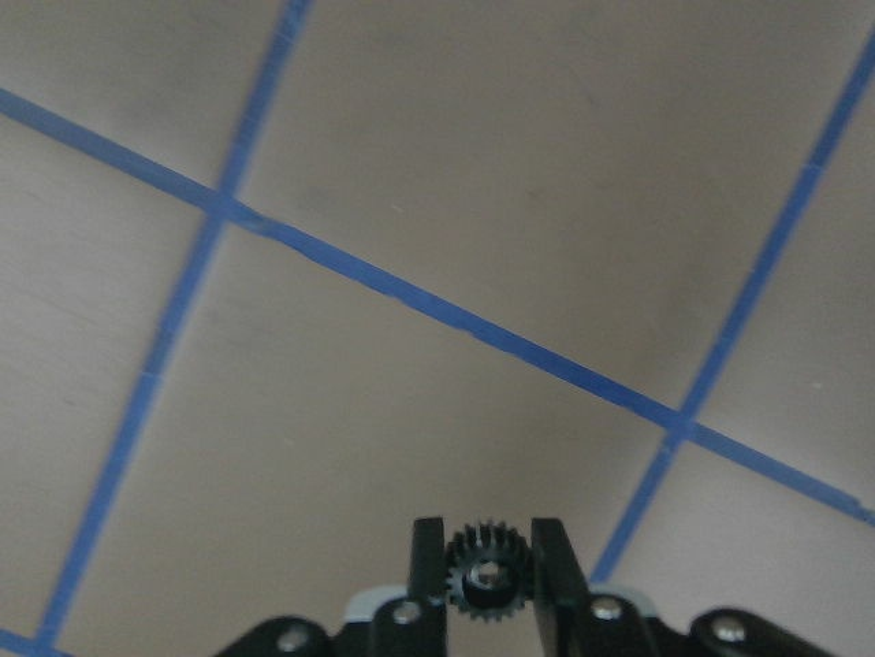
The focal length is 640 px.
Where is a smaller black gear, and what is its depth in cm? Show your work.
Pixel: (487, 555)
Endpoints: (486, 523), (491, 619)
Size in pixels = √((491 - 486)² + (619 - 523)²) = 96 px
Real size ≈ 2.3 cm
Distance = focal length × real size / size in pixels = 640 × 2.3 / 96 = 15.3 cm
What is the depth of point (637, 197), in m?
0.29
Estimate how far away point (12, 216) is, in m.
0.28
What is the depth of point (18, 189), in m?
0.28
